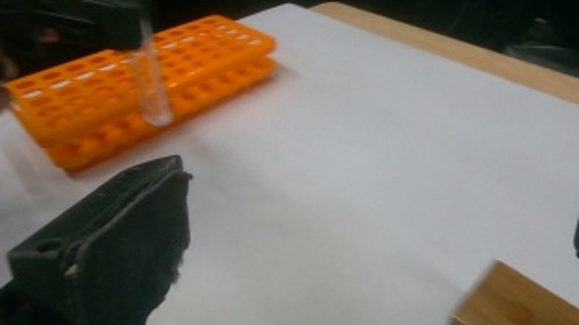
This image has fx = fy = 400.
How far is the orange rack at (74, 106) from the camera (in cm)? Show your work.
Actual span ~ 23.1 cm
Edge pixels: (28, 131), (273, 51)
Span in pixels = sqrt((273 - 28)**2 + (131 - 51)**2) = 258 px
Depth = focal length * actual span / span in pixels = 400 * 23.1 / 258 = 35.8 cm
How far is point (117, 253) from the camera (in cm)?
6.3
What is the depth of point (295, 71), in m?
0.483
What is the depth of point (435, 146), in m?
0.361
